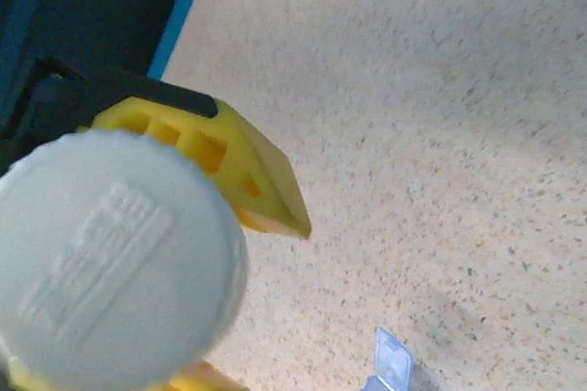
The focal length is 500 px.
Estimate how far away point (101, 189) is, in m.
0.07
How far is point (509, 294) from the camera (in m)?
0.28
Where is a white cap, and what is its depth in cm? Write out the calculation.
Pixel: (105, 257)
Opposite edges: (55, 385), (158, 142)
Span in the image = √((158 - 55)² + (385 - 142)²) = 264 px
Actual span ≈ 3.9 cm
Distance = focal length · actual span / span in the image = 500 · 3.9 / 264 = 7.4 cm
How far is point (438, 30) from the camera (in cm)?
35.1
